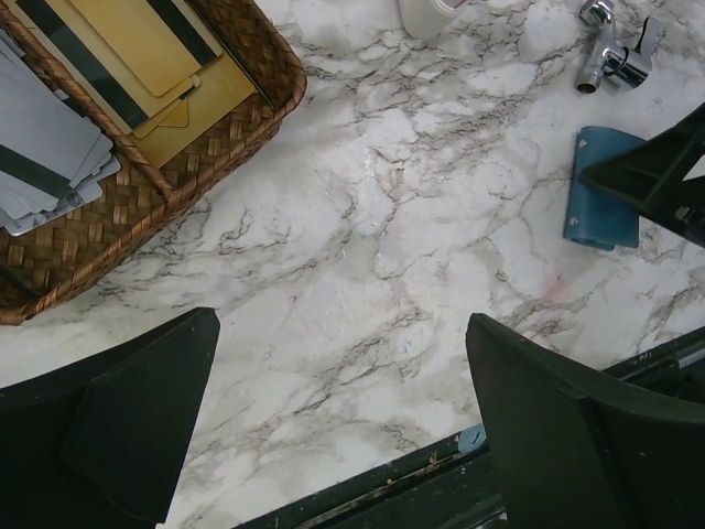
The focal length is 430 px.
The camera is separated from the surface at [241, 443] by 0.30 meters.
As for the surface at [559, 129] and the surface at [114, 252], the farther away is the surface at [559, 129].
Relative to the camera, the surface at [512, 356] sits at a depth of 0.10 meters.
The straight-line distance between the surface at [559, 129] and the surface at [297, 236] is 0.27 meters.
